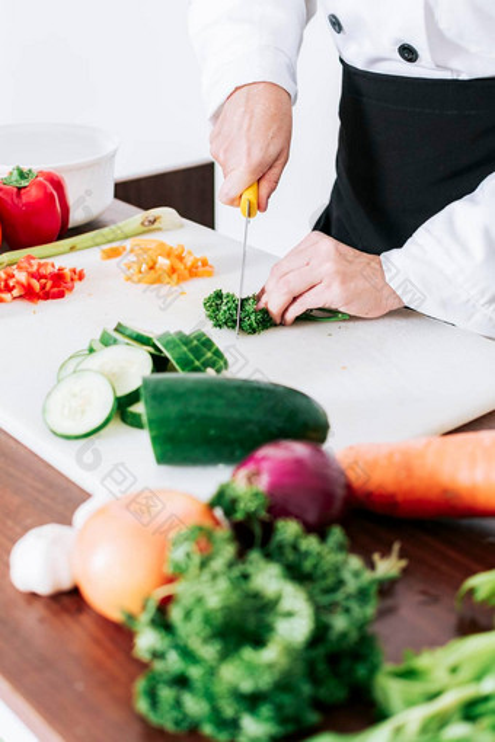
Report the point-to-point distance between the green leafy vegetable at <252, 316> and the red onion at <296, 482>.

Best guess: 12.6 inches.

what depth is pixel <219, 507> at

It's 29.7 inches away.

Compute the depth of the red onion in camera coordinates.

Roughly 30.0 inches.

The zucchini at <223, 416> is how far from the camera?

The camera is 33.6 inches from the zucchini at <223, 416>.

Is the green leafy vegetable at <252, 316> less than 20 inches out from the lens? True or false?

False

